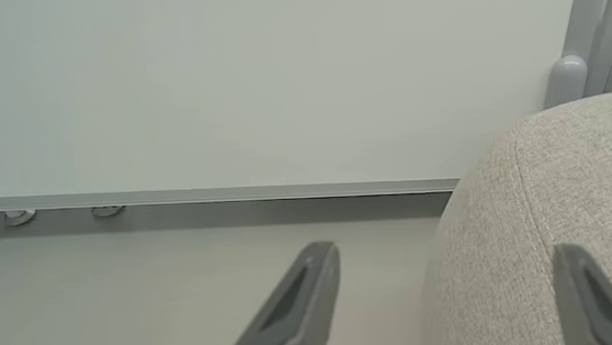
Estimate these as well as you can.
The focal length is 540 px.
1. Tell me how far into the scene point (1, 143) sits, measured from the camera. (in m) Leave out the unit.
0.636
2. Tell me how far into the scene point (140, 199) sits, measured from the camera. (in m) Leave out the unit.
0.672
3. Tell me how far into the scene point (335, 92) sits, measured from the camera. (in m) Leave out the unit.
0.569
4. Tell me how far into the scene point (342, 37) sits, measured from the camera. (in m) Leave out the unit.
0.533
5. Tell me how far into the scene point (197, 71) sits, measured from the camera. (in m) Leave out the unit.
0.567
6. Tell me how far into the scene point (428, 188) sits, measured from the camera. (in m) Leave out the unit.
0.637
